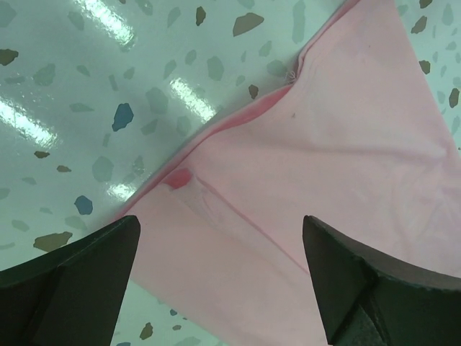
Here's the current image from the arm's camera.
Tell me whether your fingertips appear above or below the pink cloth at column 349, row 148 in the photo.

Below

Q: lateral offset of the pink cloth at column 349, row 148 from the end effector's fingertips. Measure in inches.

Right 4.8 inches

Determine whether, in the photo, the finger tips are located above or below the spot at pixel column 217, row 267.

Above

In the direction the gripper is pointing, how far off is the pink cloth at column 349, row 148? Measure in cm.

12.4 centimetres

